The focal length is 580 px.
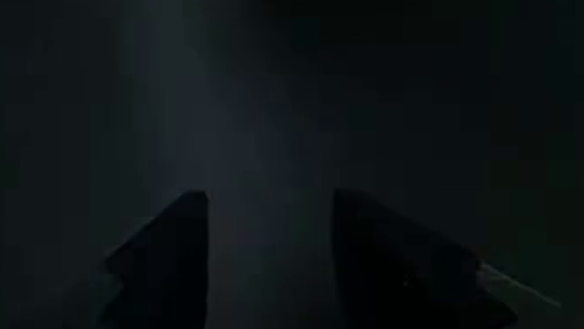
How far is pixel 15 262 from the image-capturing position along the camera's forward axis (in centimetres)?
23.3

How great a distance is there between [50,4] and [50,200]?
96 millimetres

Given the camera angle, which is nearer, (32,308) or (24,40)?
(32,308)

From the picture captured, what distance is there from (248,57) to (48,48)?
9.5 cm

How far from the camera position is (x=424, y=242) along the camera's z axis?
3.42 inches

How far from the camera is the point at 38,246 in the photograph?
0.770 ft

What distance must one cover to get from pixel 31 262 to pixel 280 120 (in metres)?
0.120

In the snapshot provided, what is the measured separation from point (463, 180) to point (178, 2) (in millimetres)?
144

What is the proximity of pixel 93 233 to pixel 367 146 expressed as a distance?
118 millimetres

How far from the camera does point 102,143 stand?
24.5 centimetres

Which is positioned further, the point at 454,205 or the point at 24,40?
the point at 24,40

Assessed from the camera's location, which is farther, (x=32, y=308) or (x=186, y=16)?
(x=186, y=16)

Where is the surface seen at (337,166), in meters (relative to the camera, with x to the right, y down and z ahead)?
(0.017, 0.000, 0.239)

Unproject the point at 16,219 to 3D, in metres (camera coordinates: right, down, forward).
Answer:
(-0.118, 0.024, 0.238)

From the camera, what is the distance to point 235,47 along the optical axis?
0.253m

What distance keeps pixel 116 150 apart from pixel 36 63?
61mm

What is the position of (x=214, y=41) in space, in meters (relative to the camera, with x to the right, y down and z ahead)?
(-0.035, -0.055, 0.254)

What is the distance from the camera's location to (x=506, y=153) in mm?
238

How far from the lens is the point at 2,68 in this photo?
25.5 centimetres

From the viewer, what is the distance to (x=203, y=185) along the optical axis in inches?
9.41

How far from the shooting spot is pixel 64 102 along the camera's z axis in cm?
24.9
